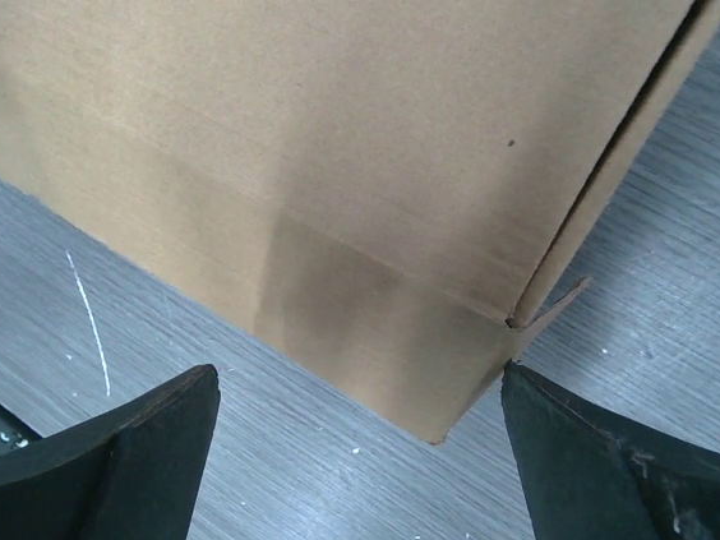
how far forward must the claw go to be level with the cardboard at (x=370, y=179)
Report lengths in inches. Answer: approximately 0.7 in
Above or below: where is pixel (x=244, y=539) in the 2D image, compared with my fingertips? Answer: below
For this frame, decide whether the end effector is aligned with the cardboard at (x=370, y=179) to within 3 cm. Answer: no
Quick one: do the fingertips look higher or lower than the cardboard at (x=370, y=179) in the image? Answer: lower
